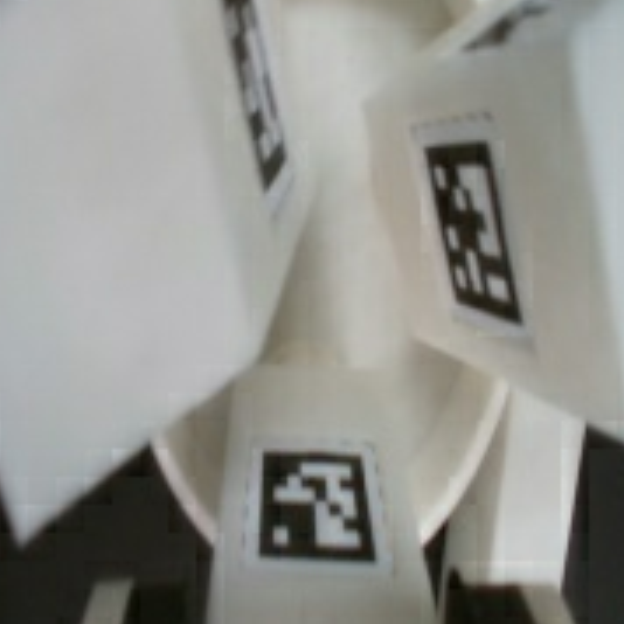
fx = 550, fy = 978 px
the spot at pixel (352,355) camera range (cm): 15.6
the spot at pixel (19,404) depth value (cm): 7.1
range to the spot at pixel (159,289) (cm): 7.0
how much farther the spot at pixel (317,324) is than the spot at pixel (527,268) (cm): 6.6
